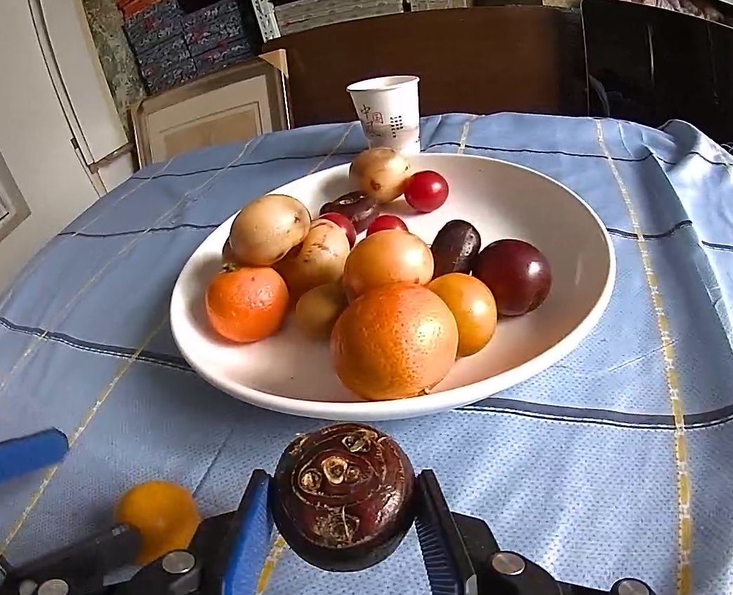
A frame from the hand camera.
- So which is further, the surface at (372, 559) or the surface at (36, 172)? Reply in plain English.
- The surface at (36, 172) is more distant.
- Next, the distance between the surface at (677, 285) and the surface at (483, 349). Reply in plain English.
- Close to 14.3 centimetres.
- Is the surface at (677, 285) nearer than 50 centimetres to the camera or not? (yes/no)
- yes
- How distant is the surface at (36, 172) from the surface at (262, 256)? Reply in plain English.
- Around 143.2 centimetres, point to point.
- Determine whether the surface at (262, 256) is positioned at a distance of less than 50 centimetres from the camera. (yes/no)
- yes
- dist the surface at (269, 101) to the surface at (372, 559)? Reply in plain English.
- 135.4 centimetres
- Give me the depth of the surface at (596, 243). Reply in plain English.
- It's 21.4 centimetres away.
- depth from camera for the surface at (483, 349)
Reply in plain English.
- Depth: 20.0 centimetres.
